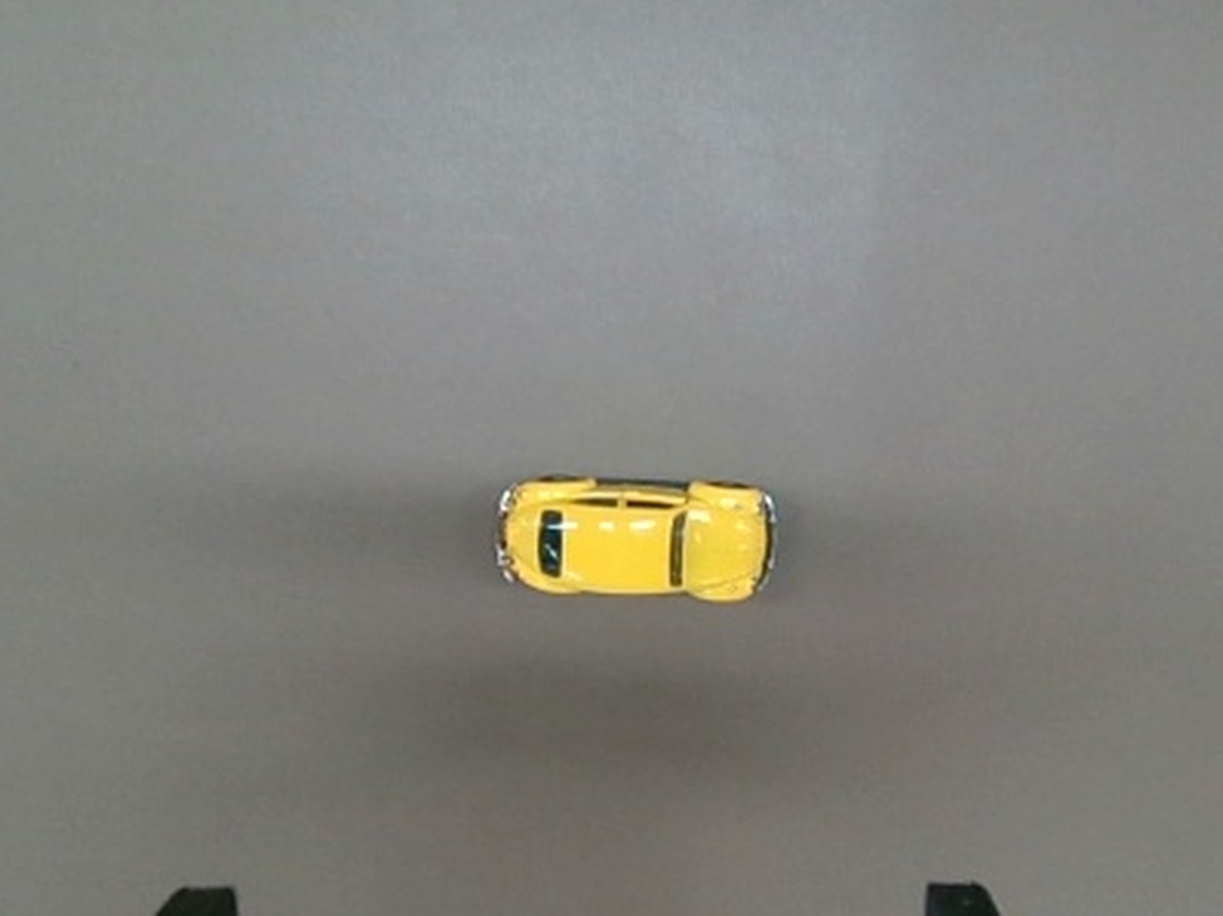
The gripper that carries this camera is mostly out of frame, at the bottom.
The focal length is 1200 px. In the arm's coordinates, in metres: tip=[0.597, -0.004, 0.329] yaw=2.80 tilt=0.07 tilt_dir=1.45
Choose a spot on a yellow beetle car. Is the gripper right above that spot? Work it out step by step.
Yellow beetle car: pixel (637, 539)
Going straight down, the gripper lands at: (618, 509)
Gap right in the image ≈ 0.007 m
Gap up in the image ≈ -0.010 m
Image right, in the arm's axes = (cos(yaw), sin(yaw)) = (cos(2.80), sin(2.80)) = (-0.942, 0.335)
Image up, in the arm's axes = (-sin(yaw), cos(yaw)) = (-0.335, -0.942)
Move = gap right * image right + gap up * image up = 0.007 * (-0.942, 0.335) + (-0.010) * (-0.335, -0.942) = (-0.003, 0.012) m
Target = tip + move = (0.597, -0.004) + (-0.003, 0.012) = (0.594, 0.008) m
Length of the move = sqrt((-0.003)^2 + 0.012^2) = 0.012 m
Lined up (within 0.02 m)? 0.012 < 0.02, so yes
